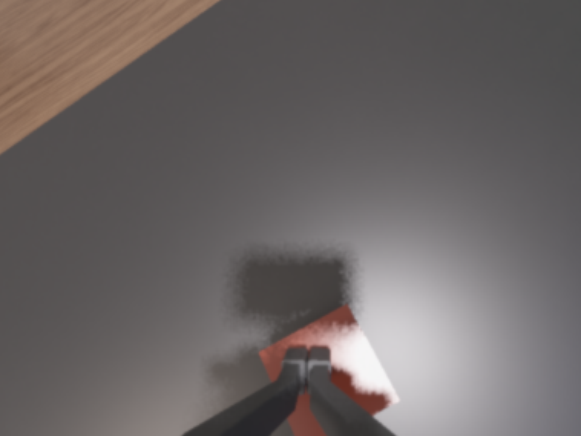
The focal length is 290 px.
camera to the block at pixel <347, 372> distance pls
Use cm. Answer in JSON.
Answer:
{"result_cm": 13.2}
what is distance of the spot at <54, 85> to the camera
Use cm. Answer in JSON.
Answer:
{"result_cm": 134.6}
Estimate, in the real 3D scene, the distance from the block at pixel <347, 372> to the spot at <479, 51>. Use cm. Answer in JSON.
Answer:
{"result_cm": 27.9}
How far back from the lens is the spot at <428, 257> (cm)? Answer in JSON.
Answer:
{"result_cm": 19.1}
Please determine whether the spot at <498, 389> is closer to the camera than the spot at <574, 186>. Answer in JSON.
Answer:
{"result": true}
i need the depth for the spot at <479, 51>
Use cm. Answer in JSON.
Answer:
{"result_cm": 24.2}
the depth at the spot at <13, 327> (cm)? Answer in JSON.
Answer:
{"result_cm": 23.4}
Checking: how far is the spot at <177, 214> from my camera right now (cm)? Answer in JSON.
Answer:
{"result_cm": 24.2}
